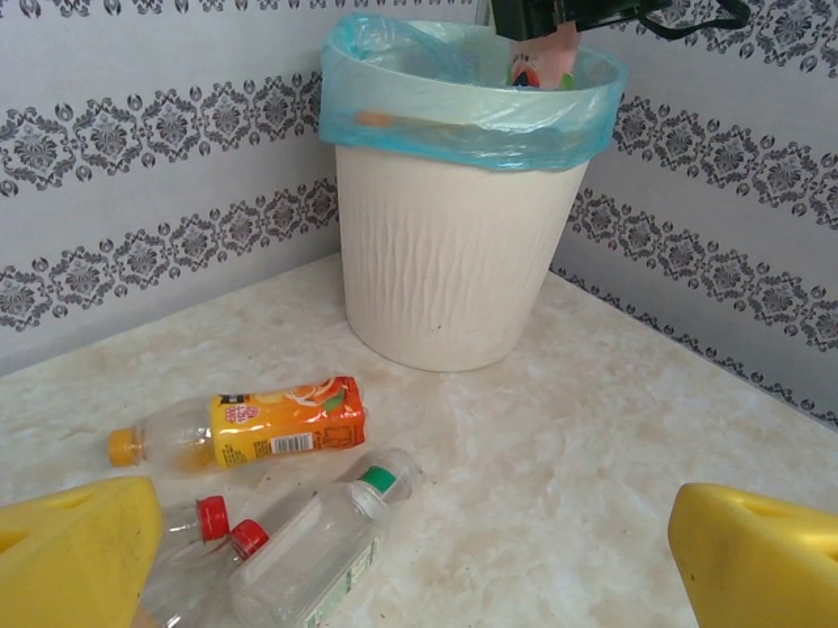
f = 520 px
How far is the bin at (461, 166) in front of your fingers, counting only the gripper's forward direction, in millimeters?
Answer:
Approx. 334 millimeters.
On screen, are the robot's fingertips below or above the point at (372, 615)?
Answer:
Above.
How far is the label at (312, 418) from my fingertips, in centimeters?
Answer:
Approx. 34.6 centimeters.
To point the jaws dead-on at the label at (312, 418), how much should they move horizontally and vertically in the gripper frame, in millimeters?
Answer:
84 millimeters to the left, 189 millimeters down.
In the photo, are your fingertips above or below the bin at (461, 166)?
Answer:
Below.
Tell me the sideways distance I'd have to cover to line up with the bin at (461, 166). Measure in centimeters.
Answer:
3.6 centimeters to the right.
